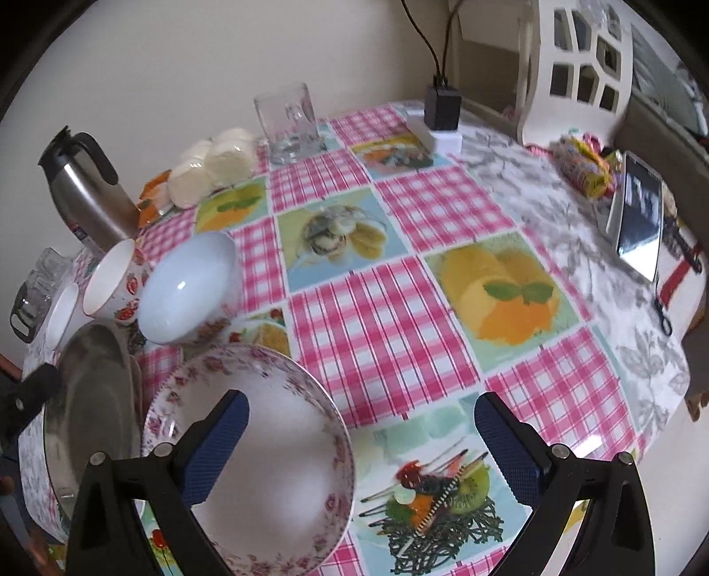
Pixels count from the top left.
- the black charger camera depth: 270mm.
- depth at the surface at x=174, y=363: 219mm.
